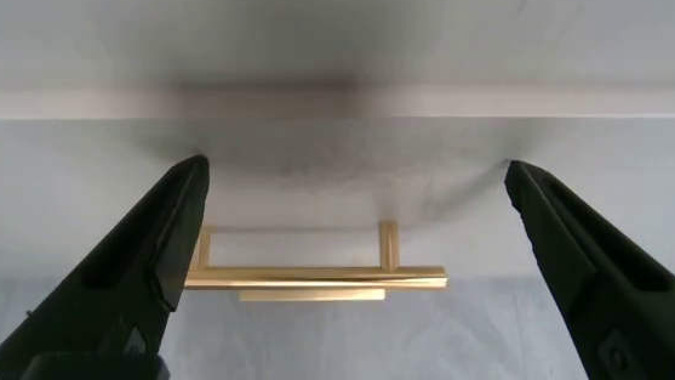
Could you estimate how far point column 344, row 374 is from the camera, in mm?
604 mm
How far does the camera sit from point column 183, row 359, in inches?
24.3 in
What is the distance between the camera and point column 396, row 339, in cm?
61.6 cm
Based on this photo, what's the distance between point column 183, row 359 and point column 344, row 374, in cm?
25.1 cm
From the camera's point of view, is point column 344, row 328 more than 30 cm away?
yes
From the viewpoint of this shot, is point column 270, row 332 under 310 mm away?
no
